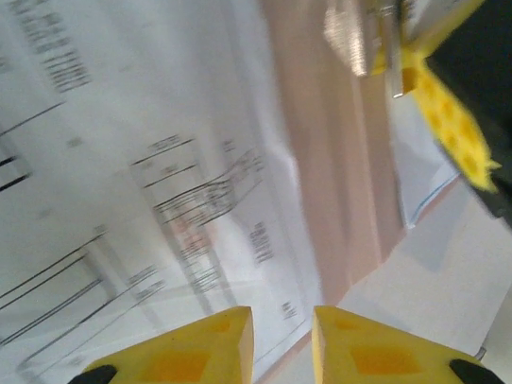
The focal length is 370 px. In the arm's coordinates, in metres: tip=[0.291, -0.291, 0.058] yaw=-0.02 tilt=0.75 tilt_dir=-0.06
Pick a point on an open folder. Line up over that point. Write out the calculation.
Open folder: at (318, 177)
Where the gripper would land: (201, 257)
Gap right in the image ≈ 0.053 m
Gap up in the image ≈ 0.011 m
Image right, in the arm's axes = (cos(yaw), sin(yaw)) = (cos(-0.02), sin(-0.02)) = (1.000, -0.020)
Image up, in the arm's axes = (-sin(yaw), cos(yaw)) = (0.020, 1.000)
Move = gap right × image right + gap up × image up = 0.053 × (1.000, -0.020) + 0.011 × (0.020, 1.000) = (0.053, 0.010) m
Target = tip + move = (0.291, -0.291) + (0.053, 0.010) = (0.344, -0.281) m
Length of the move = √(0.053² + 0.010²) = 0.054 m
Lined up to begin with (within 0.02 m)? 0.054 ≥ 0.02, so no
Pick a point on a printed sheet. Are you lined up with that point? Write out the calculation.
Printed sheet: at (116, 148)
Where the gripper would land: (201, 257)
Gap right in the image ≈ -0.018 m
Gap up in the image ≈ 0.043 m
Image right, in the arm's axes = (cos(yaw), sin(yaw)) = (cos(-0.02), sin(-0.02)) = (1.000, -0.020)
Image up, in the arm's axes = (-sin(yaw), cos(yaw)) = (0.020, 1.000)
Move = gap right × image right + gap up × image up = -0.018 × (1.000, -0.020) + 0.043 × (0.020, 1.000) = (-0.017, 0.043) m
Target = tip + move = (0.291, -0.291) + (-0.017, 0.043) = (0.274, -0.248) m
Length of the move = √((-0.017)² + 0.043²) = 0.046 m
Lined up (within 0.02 m)? 0.046 ≥ 0.02, so no
